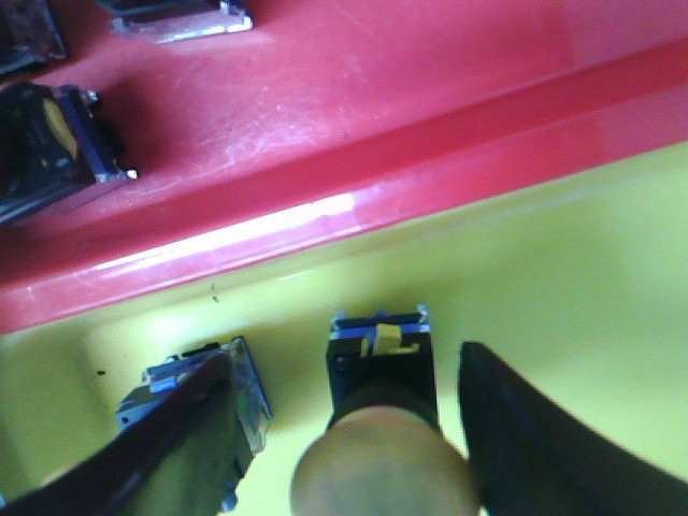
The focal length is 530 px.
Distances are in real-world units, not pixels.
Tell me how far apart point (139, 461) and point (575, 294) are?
140mm

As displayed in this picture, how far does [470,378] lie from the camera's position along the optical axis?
0.10 meters

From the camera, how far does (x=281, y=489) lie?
0.19 metres

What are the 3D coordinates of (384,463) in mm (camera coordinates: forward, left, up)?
(99, -8, -41)

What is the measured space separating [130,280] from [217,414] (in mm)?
68

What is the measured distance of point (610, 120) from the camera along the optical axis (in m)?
0.13

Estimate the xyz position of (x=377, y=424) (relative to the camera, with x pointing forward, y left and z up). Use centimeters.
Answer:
(10.4, -0.7, -3.5)

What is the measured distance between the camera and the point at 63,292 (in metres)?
0.15

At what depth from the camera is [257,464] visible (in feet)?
0.63

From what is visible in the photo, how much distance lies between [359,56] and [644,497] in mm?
134

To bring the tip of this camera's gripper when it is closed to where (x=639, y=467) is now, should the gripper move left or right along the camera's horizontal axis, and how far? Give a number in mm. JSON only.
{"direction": "right", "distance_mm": 36}

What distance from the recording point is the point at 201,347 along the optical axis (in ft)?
0.60

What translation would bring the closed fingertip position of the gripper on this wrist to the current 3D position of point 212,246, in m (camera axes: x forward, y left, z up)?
(0.028, 0.038, 0.032)

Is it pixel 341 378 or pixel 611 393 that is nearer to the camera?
pixel 341 378

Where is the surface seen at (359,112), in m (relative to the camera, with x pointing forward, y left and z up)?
(0.162, -0.006, 0.041)

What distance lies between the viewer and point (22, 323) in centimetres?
15.5

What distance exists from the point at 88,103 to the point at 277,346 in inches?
3.80

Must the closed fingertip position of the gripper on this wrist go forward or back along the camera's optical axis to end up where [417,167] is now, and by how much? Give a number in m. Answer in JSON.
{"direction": "forward", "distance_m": 0.019}

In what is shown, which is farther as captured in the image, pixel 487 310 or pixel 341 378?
pixel 487 310

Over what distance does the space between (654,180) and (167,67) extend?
0.15 metres

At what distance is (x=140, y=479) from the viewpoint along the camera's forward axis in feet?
0.23

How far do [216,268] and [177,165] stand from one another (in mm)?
45

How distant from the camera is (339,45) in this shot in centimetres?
16.0

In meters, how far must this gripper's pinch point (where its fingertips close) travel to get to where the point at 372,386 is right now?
0.01

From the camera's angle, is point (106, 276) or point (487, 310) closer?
point (106, 276)
